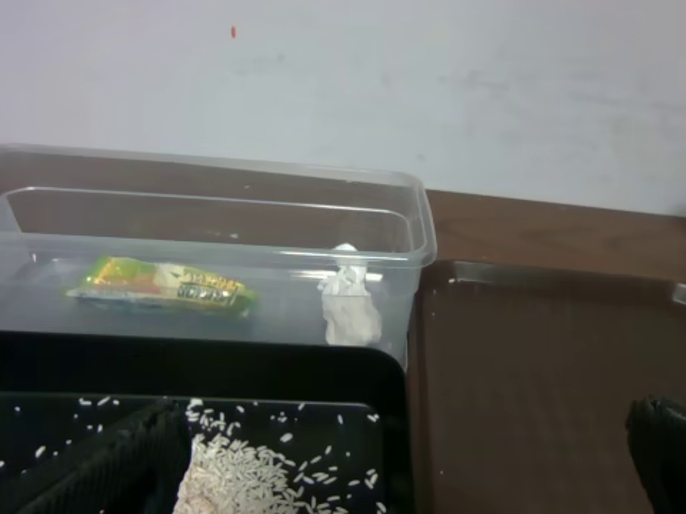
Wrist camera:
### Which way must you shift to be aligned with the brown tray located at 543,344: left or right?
Right.

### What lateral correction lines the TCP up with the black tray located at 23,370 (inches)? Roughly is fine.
From here, 9 inches left.

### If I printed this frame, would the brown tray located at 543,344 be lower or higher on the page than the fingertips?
In the frame, the brown tray located at 543,344 appears higher than the fingertips.

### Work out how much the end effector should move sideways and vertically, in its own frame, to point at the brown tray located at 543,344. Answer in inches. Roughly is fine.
You'd move 4 inches right and 6 inches down.

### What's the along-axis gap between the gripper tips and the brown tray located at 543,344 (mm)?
I'd say 231 millimetres.

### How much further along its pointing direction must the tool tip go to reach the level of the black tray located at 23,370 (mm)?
It's 144 millimetres.

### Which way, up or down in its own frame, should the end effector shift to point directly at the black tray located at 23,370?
Go down.

